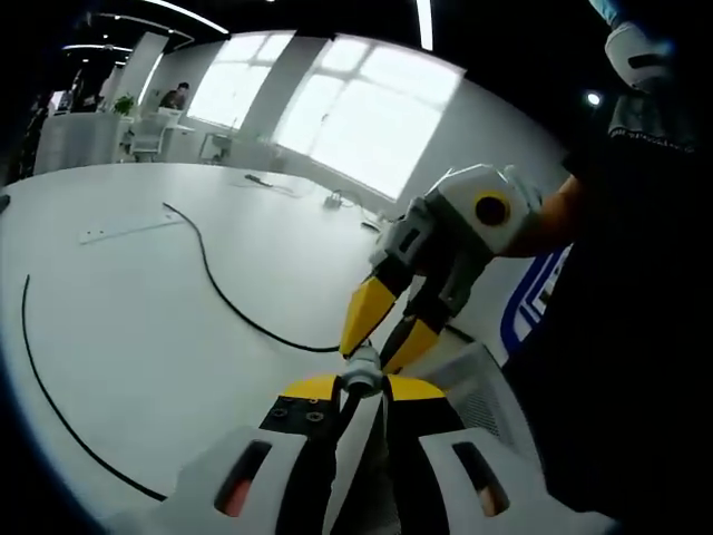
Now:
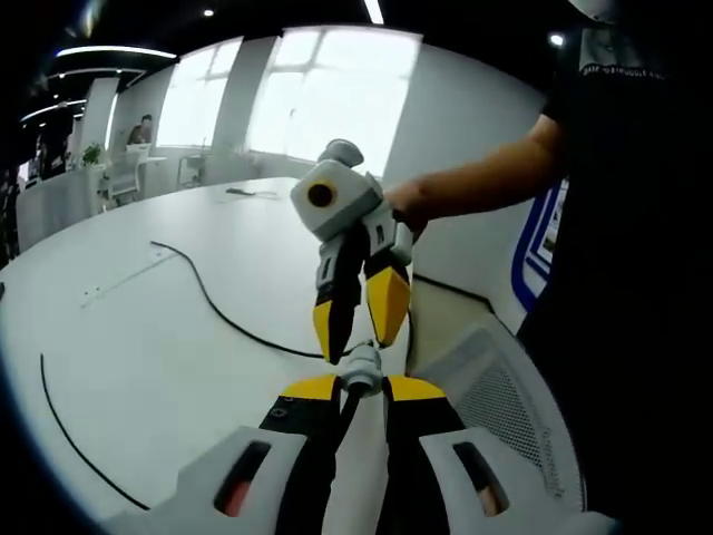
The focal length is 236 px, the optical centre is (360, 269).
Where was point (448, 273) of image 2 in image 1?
hidden
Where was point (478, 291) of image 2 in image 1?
[465, 330]
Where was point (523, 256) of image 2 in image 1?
[517, 305]
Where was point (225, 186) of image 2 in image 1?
[245, 172]
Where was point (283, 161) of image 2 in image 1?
[305, 162]
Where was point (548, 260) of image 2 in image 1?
[541, 311]
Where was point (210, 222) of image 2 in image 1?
[224, 201]
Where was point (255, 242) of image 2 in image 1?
[264, 231]
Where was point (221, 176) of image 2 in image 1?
[242, 161]
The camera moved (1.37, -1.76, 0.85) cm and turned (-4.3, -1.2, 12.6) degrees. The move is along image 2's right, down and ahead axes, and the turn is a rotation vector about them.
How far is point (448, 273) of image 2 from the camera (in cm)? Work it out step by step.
Match in image 1: hidden, so can't triangulate
Depth ≈ 242.0 cm
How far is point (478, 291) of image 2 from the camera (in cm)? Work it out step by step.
Match in image 1: (465, 330)
Lens distortion: too large to triangulate
Depth ≈ 238.9 cm
